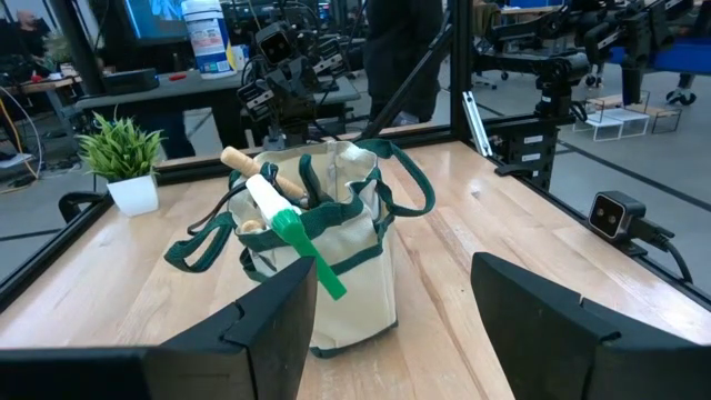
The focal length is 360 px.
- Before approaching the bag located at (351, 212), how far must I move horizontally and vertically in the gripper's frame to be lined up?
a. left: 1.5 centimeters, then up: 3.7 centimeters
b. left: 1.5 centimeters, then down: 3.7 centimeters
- b
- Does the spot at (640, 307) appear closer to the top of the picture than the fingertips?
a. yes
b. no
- b
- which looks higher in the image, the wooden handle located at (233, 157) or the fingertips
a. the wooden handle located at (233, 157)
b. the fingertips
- a
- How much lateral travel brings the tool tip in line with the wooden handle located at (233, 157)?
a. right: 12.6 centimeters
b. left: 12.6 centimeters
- b
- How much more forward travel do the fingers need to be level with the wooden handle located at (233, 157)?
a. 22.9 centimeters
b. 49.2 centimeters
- a
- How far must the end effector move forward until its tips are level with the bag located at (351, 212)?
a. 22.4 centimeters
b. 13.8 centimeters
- b
